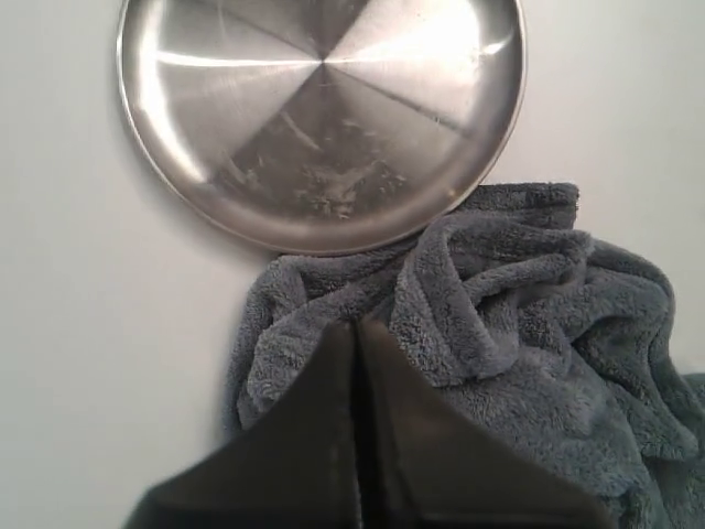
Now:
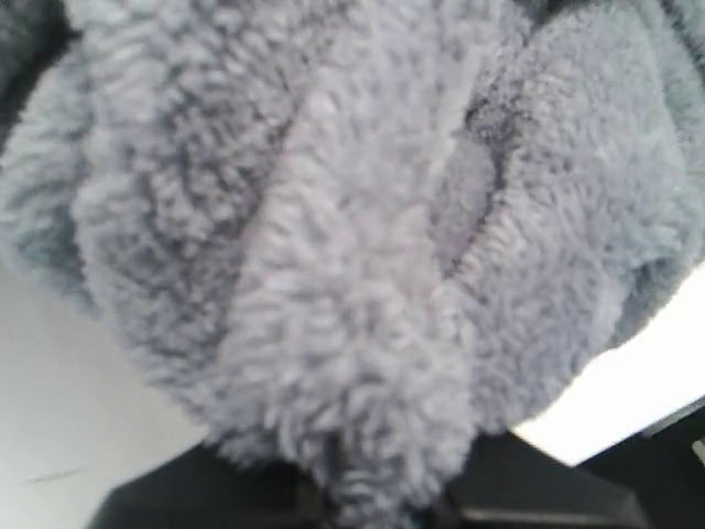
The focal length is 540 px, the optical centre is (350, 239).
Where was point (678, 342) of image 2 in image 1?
out of view
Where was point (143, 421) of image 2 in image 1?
out of view
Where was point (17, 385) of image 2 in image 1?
out of view
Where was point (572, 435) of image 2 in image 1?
out of view
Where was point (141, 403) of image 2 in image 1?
out of view
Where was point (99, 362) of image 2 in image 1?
out of view
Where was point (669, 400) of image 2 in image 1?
out of view
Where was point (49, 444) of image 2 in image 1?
out of view
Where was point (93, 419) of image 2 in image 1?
out of view
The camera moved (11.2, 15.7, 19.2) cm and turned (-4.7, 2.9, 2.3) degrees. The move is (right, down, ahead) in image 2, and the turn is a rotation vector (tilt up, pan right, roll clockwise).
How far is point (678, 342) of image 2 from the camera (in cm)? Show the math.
Match in image 1: out of view, so can't triangulate
Depth by eye ≈ 19.5 cm
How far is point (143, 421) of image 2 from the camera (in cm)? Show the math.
Match in image 1: out of view, so can't triangulate
Depth by eye ≈ 18.1 cm
